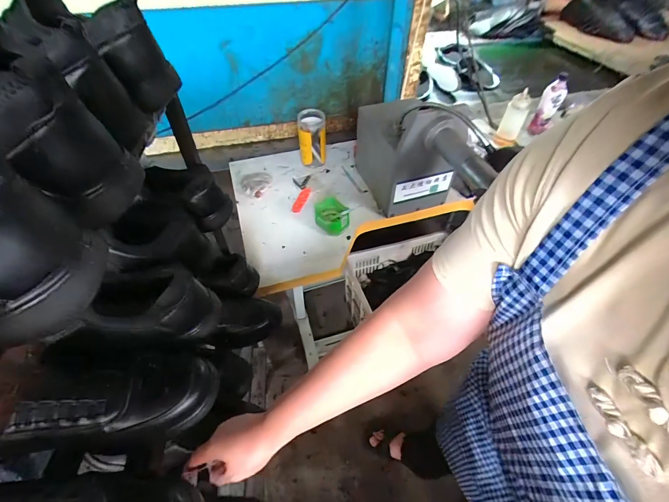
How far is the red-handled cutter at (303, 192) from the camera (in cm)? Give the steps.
Edges: (295, 179), (294, 213)
Actual size parallel to the image plane: about 10.5 cm
Size in pixels = sqrt((295 - 294)^2 + (213 - 179)^2) = 34 px
Focal length: about 320 px
Distance from the camera = focal length * actual size / size in pixels = 320 * 10.5 / 34 = 98.8 cm
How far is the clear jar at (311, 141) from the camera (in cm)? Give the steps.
Edges: (311, 108), (312, 167)
Actual size parallel to the image plane: about 18.9 cm
Size in pixels = sqrt((312 - 311)^2 + (167 - 108)^2) = 59 px
Distance from the camera = focal length * actual size / size in pixels = 320 * 18.9 / 59 = 102.5 cm
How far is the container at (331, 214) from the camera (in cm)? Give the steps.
Edges: (331, 196), (332, 236)
Actual size parallel to the image plane: about 11.0 cm
Size in pixels = sqrt((332 - 331)^2 + (236 - 196)^2) = 40 px
Distance from the camera = focal length * actual size / size in pixels = 320 * 11.0 / 40 = 88.0 cm
